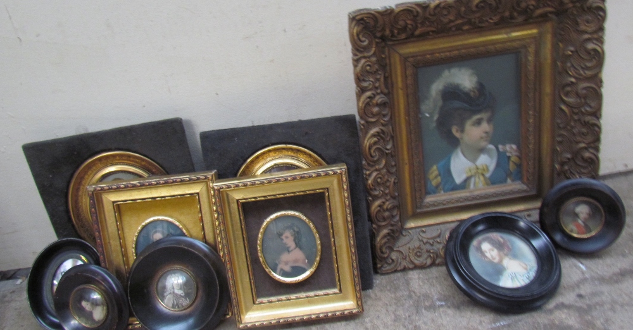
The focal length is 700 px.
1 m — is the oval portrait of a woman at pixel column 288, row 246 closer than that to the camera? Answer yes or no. yes
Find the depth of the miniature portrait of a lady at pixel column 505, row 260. Depth: 0.649 m.
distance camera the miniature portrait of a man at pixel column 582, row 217 0.678 m or so.
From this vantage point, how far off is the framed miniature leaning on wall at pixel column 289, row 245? Close to 0.657 m.
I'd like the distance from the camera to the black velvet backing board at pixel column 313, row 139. It's 0.688 m away.
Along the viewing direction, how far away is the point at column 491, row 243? 0.658 m, roughly.
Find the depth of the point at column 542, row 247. It's about 0.654 m away.
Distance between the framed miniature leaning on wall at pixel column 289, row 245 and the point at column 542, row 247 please They're about 0.235 m apart.
